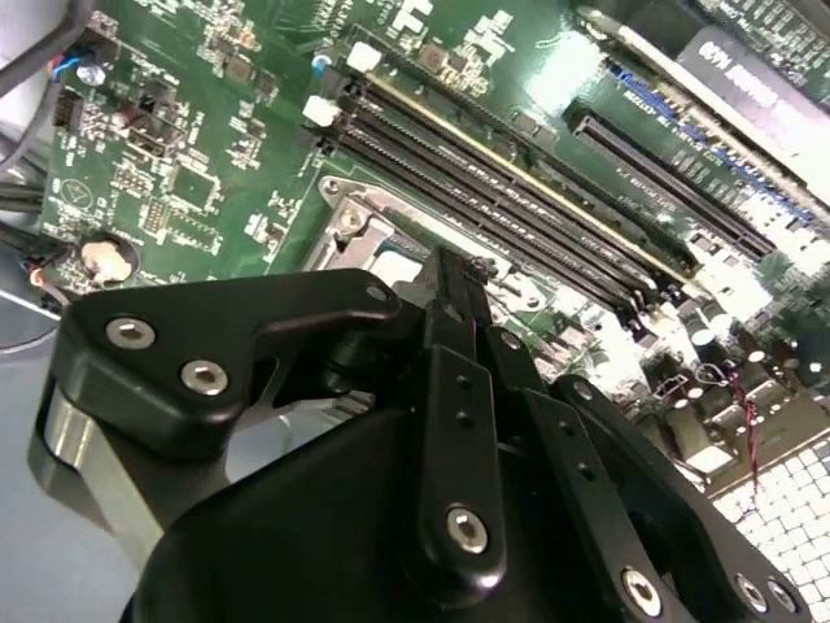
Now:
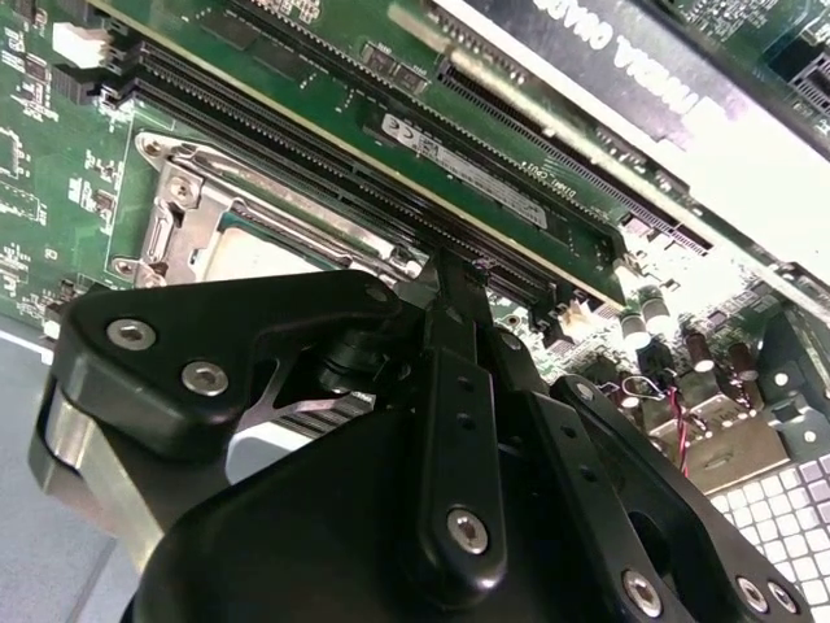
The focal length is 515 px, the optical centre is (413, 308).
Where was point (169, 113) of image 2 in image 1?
[357, 160]
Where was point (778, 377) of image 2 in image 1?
[812, 365]
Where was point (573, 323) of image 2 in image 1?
[660, 320]
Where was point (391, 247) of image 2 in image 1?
[509, 266]
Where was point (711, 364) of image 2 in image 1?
[762, 354]
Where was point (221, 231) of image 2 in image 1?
[376, 255]
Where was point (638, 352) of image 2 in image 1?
[702, 347]
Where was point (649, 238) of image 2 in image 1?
[711, 253]
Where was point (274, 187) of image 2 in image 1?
[424, 219]
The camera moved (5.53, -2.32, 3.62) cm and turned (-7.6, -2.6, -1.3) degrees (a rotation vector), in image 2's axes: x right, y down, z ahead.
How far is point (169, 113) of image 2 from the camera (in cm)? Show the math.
Same point in image 1: (357, 160)
Lens distortion: small
Without the rotation = (357, 160) rotated by (7.6, 2.6, 1.3) degrees = (383, 82)
Disparity in x = 383 - 169 = 214 px
Pixels from centre = 383 - 413 = -30 px
Depth = (focal length * move right - pixels from centre * move ahead) / disparity = (515 * 5.53 - (-30) * 3.62) / 214 = (2847.95 - (-108.6)) / 214 = 2956.55 / 214 = 13.8 cm
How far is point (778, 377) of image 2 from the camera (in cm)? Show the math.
Same point in image 1: (812, 365)
Lens distortion: small
Without the rotation = (812, 365) rotated by (7.6, 2.6, 1.3) degrees = (847, 307)
Disparity in y = 307 - 377 = -70 px
Pixels from centre = 307 - 308 = -1 px
Depth = (focal length * move down - pixels from centre * move ahead) / disparity = (515 * (-2.32) - (-1) * 3.62) / (-70) = (-1194.8 - (-3.62)) / (-70) = -1191.18 / (-70) = 17.0 cm
